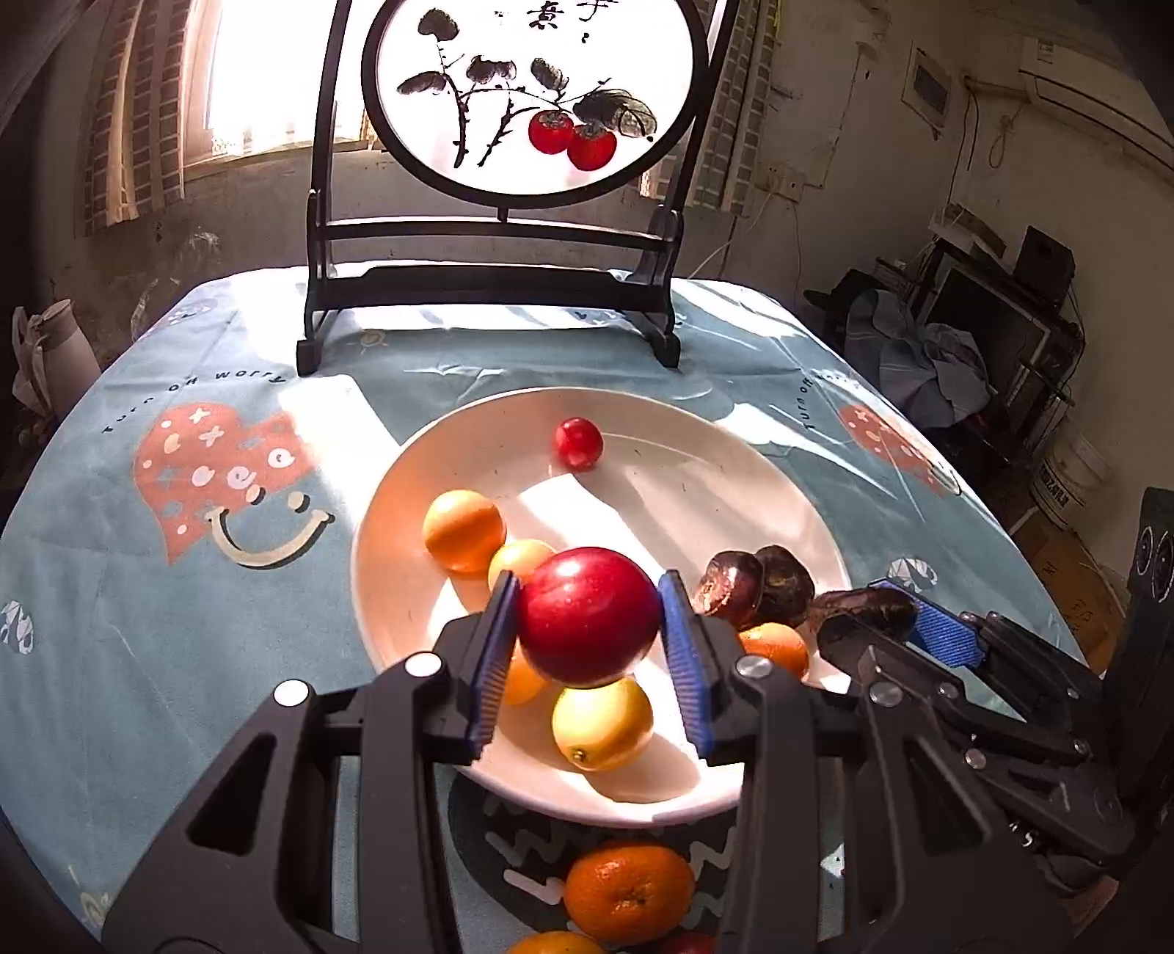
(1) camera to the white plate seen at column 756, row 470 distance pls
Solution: About 0.29 metres
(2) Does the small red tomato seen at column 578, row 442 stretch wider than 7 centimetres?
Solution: No
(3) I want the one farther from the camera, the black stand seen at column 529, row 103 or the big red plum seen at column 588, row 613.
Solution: The black stand
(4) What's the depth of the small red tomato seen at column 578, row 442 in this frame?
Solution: About 0.27 metres
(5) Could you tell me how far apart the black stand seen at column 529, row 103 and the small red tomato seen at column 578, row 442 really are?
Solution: About 0.31 metres
